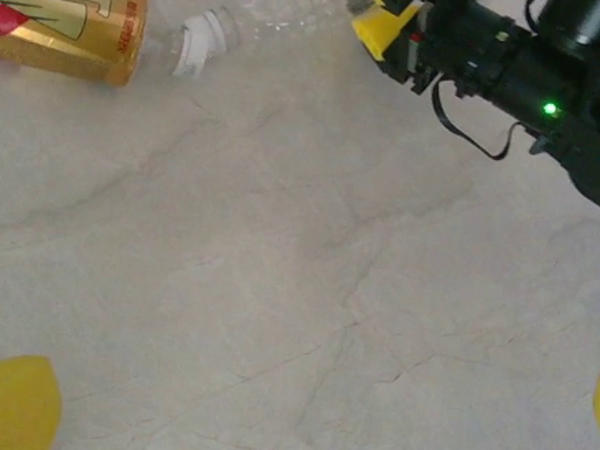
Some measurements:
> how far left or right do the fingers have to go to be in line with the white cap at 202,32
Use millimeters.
left by 80
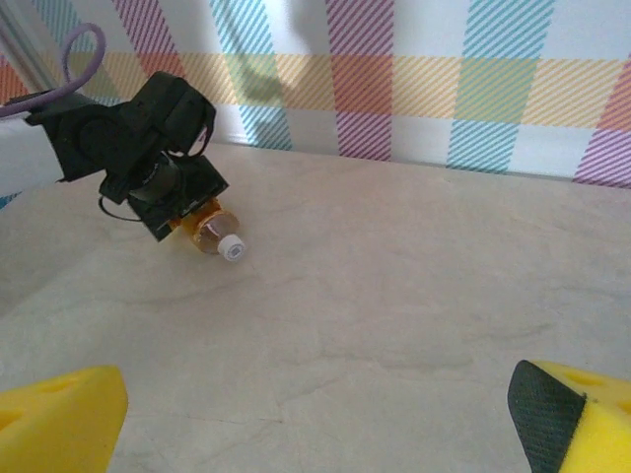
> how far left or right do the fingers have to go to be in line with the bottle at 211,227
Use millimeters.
left by 131
